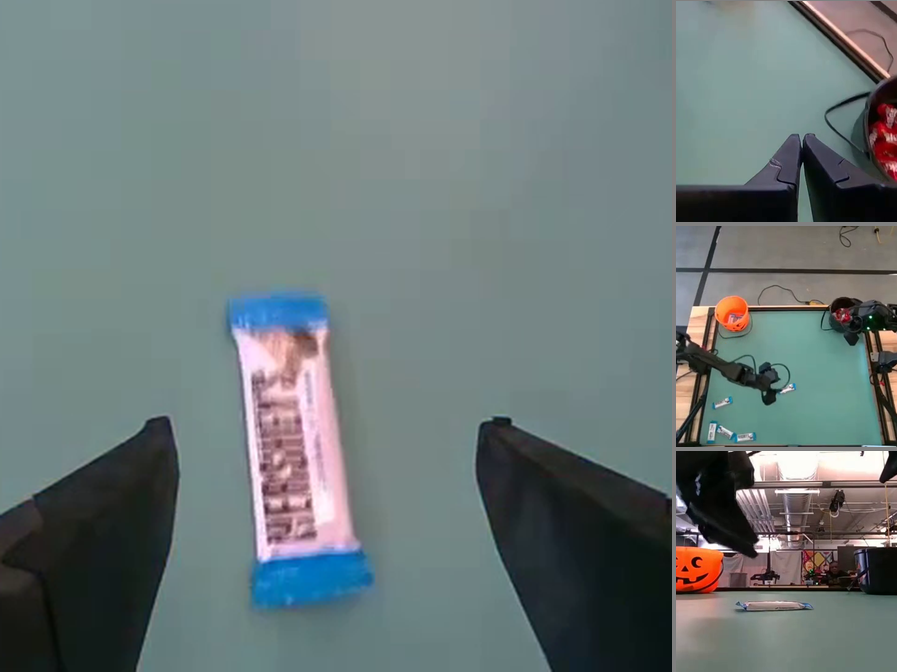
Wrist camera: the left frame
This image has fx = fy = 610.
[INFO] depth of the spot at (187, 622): 15.7 cm
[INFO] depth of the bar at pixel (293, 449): 18.1 cm
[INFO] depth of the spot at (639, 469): 21.0 cm
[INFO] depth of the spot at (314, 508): 17.5 cm
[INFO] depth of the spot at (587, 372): 22.1 cm
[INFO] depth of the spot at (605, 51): 30.5 cm
